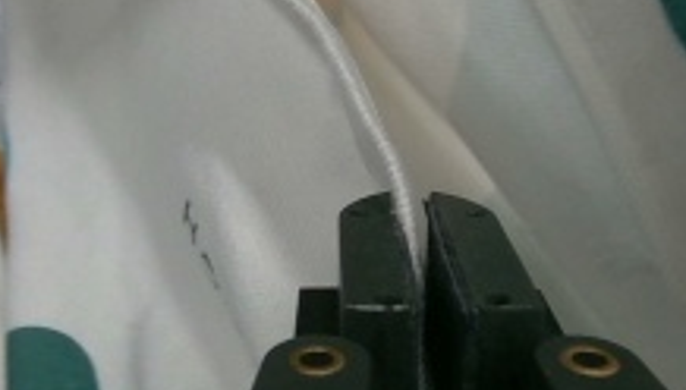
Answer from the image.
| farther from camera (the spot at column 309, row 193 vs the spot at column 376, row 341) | The spot at column 309, row 193 |
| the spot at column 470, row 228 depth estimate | 10.4 centimetres |
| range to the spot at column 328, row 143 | 14.0 centimetres |
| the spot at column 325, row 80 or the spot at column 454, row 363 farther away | The spot at column 325, row 80 |
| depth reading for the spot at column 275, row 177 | 15.8 centimetres |
